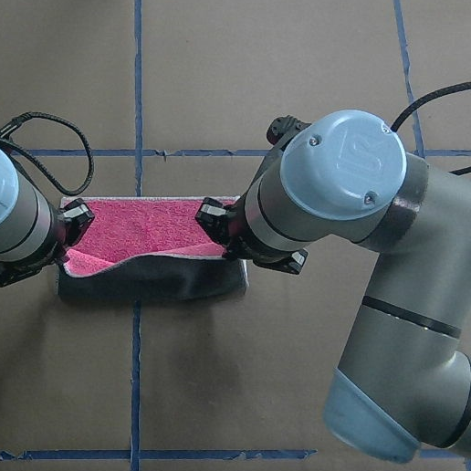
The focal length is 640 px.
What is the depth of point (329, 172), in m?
0.431
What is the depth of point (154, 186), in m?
0.880
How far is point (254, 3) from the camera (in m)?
0.989
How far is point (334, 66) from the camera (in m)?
0.950
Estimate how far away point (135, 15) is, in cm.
98.0
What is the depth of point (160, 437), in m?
0.761
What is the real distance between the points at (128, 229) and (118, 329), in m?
0.133
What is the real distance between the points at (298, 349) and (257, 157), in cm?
27.1
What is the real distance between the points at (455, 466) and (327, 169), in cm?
51.7
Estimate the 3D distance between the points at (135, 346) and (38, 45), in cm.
47.8
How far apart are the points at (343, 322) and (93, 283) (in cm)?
32.4
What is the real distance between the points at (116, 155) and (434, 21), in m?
0.535
